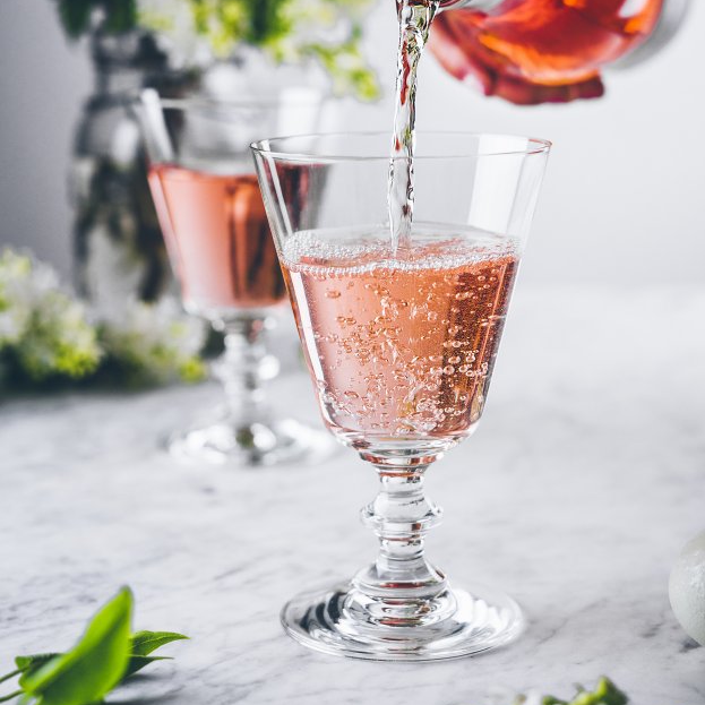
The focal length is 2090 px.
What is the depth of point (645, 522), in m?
0.689
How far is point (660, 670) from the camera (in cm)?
57.0
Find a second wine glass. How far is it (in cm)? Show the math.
Location: (226, 259)
Endpoints: (201, 95), (255, 463)
Apparent size = sqrt((255 - 201)^2 + (463 - 95)^2) = 372 px
True size ≈ 14.0 cm
Depth = focal length * true size / apparent size = 2090 * 14.0 / 372 = 78.7 cm
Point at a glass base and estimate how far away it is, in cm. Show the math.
Location: (402, 639)
Endpoints: (283, 626), (523, 628)
Apparent size = sqrt((523 - 283)^2 + (628 - 626)^2) = 240 px
True size ≈ 6.9 cm
Depth = focal length * true size / apparent size = 2090 * 6.9 / 240 = 60.1 cm
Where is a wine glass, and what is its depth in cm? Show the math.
Location: (401, 353)
Endpoints: (378, 134), (401, 655)
Apparent size = sqrt((401 - 378)^2 + (655 - 134)^2) = 522 px
True size ≈ 14.8 cm
Depth = focal length * true size / apparent size = 2090 * 14.8 / 522 = 59.3 cm
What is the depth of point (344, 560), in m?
0.656
